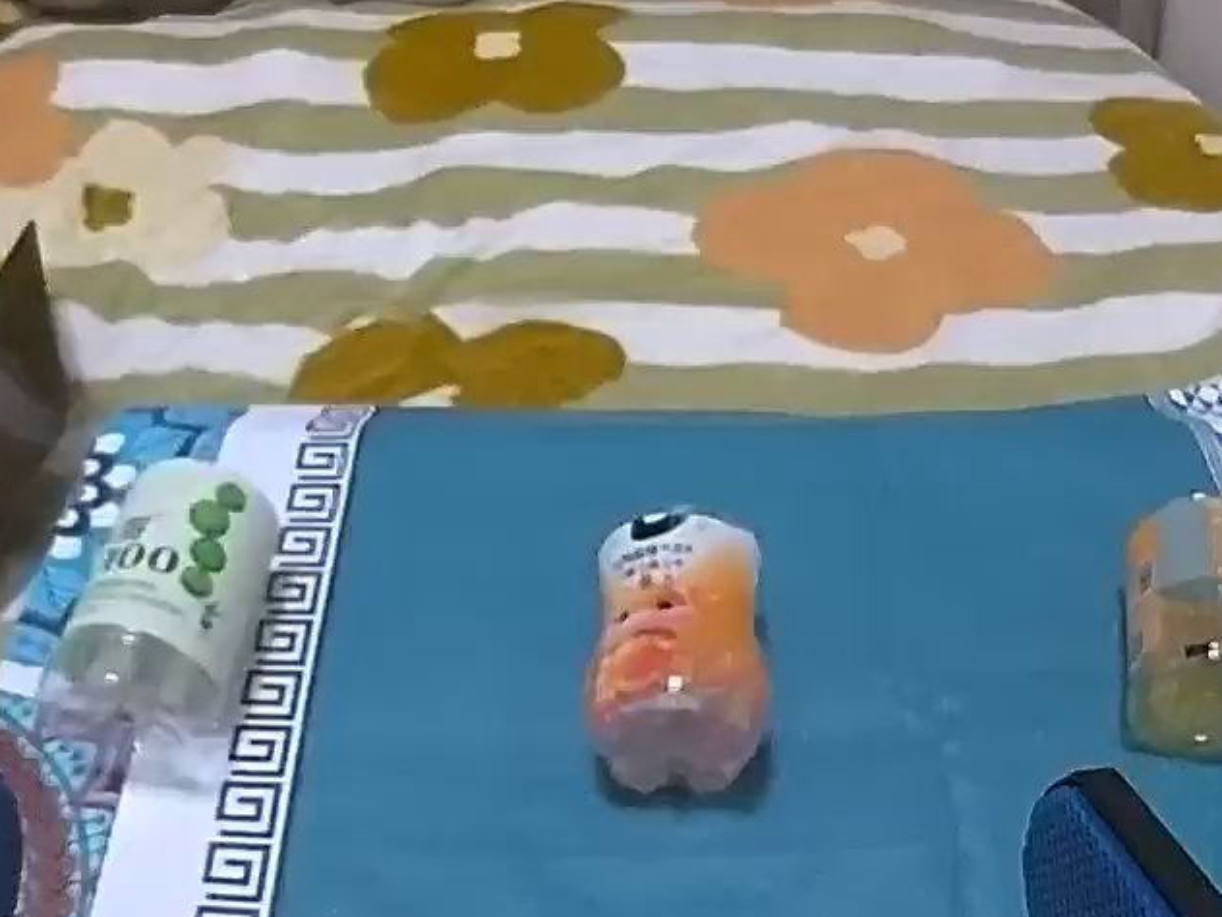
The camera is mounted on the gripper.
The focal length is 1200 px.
(1) Tap the yellow cup at (x=1201, y=623) on its side farthest from the orange-printed cup at (x=675, y=656). Does it scoot right or left as the camera sees it?
Solution: left
(2) If the image were rotated 180 degrees, which side would the yellow cup at (x=1201, y=623) be on, right or left?
Solution: left
(3) Would the left-right distance between the orange-printed cup at (x=675, y=656) and the green-dotted cup at (x=155, y=612) start shrinking if the orange-printed cup at (x=675, y=656) rolled toward the right of the picture?
Solution: no
